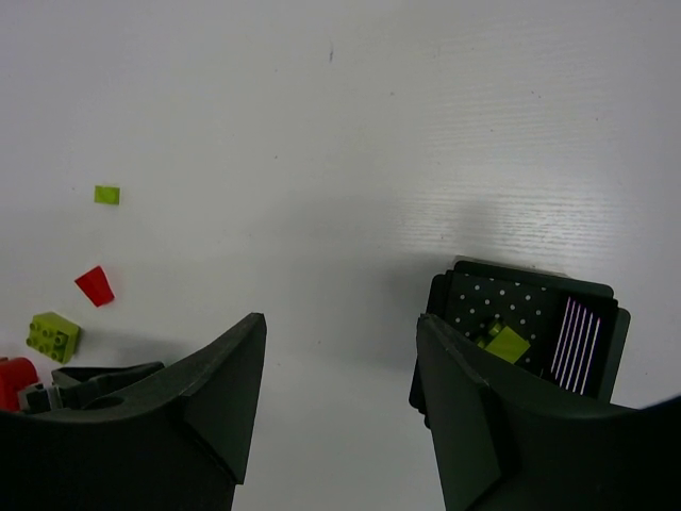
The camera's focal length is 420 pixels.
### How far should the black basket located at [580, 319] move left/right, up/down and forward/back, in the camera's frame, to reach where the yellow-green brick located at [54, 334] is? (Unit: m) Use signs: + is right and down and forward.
-0.404, 0.037, 0.159

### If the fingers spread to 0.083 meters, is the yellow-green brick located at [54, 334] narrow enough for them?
Yes.

